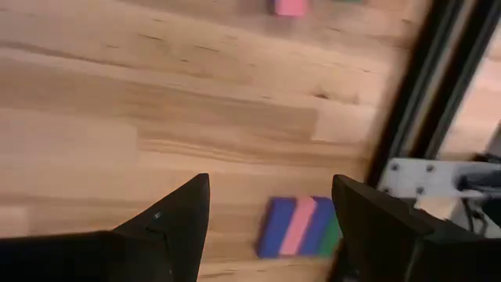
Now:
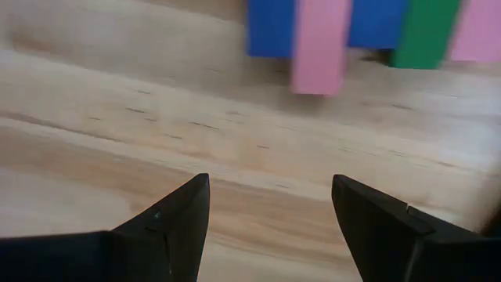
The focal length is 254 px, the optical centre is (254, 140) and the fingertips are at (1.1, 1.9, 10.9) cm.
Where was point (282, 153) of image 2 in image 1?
[266, 69]
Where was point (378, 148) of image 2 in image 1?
[326, 61]
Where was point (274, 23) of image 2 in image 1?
out of view
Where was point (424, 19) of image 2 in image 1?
out of view
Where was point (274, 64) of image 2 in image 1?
out of view
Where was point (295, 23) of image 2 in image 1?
out of view
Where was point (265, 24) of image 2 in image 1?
out of view
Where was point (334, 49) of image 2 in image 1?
out of view
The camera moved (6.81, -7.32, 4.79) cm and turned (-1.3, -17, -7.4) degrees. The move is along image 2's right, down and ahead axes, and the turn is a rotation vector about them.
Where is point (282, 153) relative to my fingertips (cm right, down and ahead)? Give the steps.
Match in image 1: (266, 69)
Lens distortion: small
With the camera's turn undone = (266, 69) rotated by (1.3, 17, 7.4) degrees = (356, 65)
Disparity in y = 65 - 153 = -88 px
Pixels from centre = 65 - 140 = -75 px
Depth = (focal length · move down - pixels from centre · move ahead) / disparity = (254 · (-7.32) - (-75) · 4.79) / (-88) = (-1859.28 - (-359.25)) / (-88) = -1500.03 / (-88) = 17.0 cm
Right of the camera = (x - centre x) · depth / focal length = (282 - 254) · 17.0 / 254 = 1.9 cm
Down from the camera = (y - centre y) · depth / focal length = (153 - 140) · 17.0 / 254 = 0.9 cm
From the fingertips = (right, down, depth) - fingertips = (1.9, 0.9, 17.0) - (1.1, 1.9, 10.9) = (0.8, -1.0, 6.1) cm
Between the fingers? no
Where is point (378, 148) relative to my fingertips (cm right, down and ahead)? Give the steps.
Match in image 1: (326, 61)
Lens distortion: small
With the camera's turn undone = (326, 61) rotated by (1.3, 17, 7.4) degrees = (431, 59)
Disparity in y = 59 - 148 = -89 px
Pixels from centre = 59 - 140 = -81 px
Depth = (focal length · move down - pixels from centre · move ahead) / disparity = (254 · (-7.32) - (-81) · 4.79) / (-89) = (-1859.28 - (-387.99)) / (-89) = -1471.29 / (-89) = 16.5 cm
Right of the camera = (x - centre x) · depth / focal length = (378 - 254) · 16.5 / 254 = 8.1 cm
Down from the camera = (y - centre y) · depth / focal length = (148 - 140) · 16.5 / 254 = 0.5 cm
From the fingertips = (right, down, depth) - fingertips = (8.1, 0.5, 16.5) - (1.1, 1.9, 10.9) = (7.0, -1.4, 5.6) cm
Between the fingers? no
